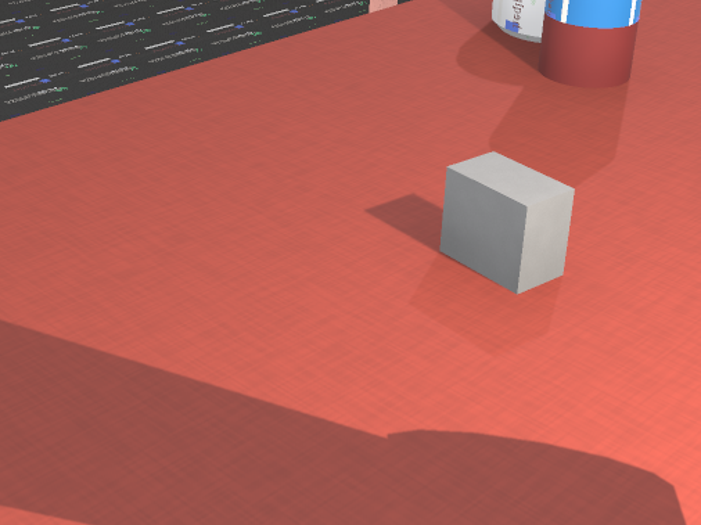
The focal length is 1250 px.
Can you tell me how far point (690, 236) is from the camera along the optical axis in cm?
62.3

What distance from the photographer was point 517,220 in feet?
1.81

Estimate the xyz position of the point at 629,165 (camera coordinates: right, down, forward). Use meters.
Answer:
(0.154, -0.054, 0.695)

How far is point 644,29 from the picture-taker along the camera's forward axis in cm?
91.0

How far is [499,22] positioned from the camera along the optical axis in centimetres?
88.6

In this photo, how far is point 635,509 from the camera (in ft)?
1.44

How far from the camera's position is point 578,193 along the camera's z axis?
0.66m

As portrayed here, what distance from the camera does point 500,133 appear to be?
728 millimetres

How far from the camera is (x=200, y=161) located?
2.219ft

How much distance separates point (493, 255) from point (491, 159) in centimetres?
4.8

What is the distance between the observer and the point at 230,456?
45.3 centimetres

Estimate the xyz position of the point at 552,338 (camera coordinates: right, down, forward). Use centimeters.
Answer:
(8.5, 3.2, 53.4)

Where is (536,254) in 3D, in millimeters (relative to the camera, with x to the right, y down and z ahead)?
(83, -4, 562)
